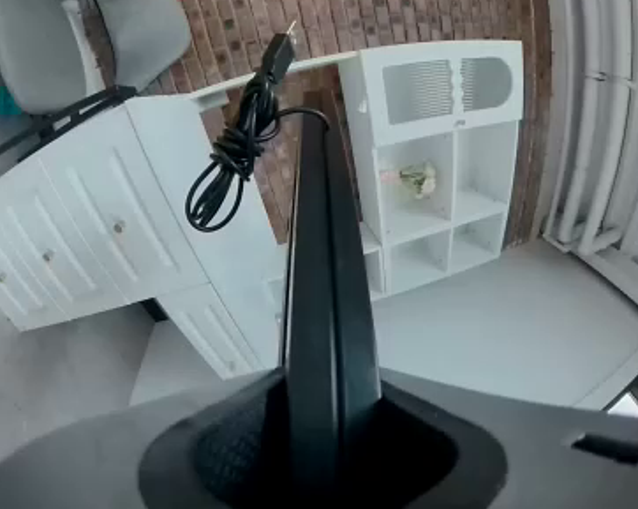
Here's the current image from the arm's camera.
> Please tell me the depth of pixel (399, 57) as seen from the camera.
0.674 meters
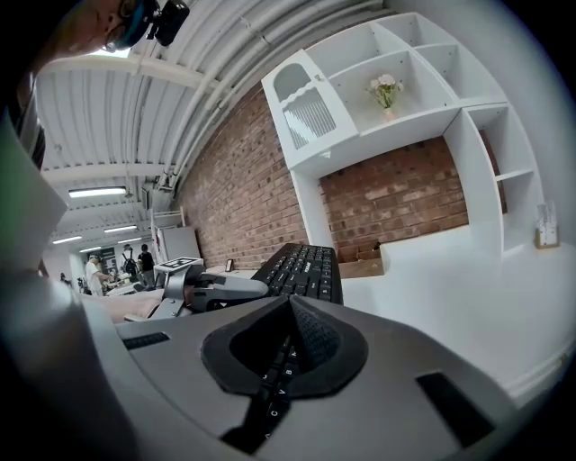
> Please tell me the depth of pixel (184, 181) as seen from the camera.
2.300 meters
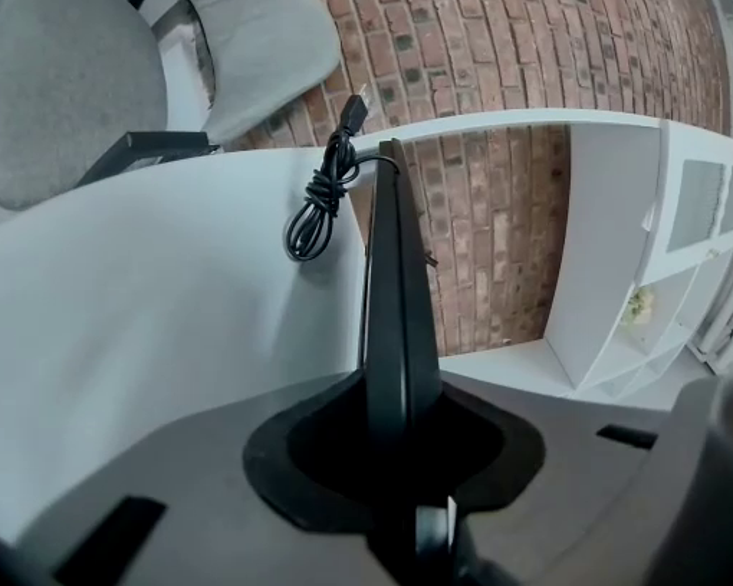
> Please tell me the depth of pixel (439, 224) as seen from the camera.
0.560 meters
